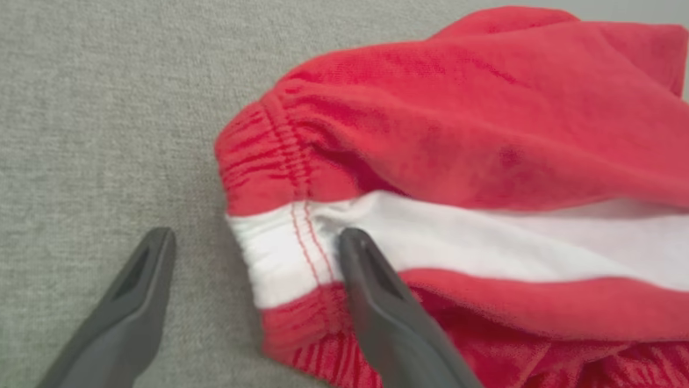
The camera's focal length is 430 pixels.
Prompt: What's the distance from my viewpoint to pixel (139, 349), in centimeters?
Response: Approximately 7.2 cm.

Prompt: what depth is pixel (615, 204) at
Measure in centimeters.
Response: Around 14.2 cm.

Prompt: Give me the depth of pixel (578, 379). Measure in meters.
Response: About 0.123 m from the camera.

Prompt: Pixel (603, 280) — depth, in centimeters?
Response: Pixel (603, 280) sits about 11.7 cm away.

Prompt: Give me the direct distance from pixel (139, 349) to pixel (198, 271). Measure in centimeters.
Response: That's roughly 4.0 cm.

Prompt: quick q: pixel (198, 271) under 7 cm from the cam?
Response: no

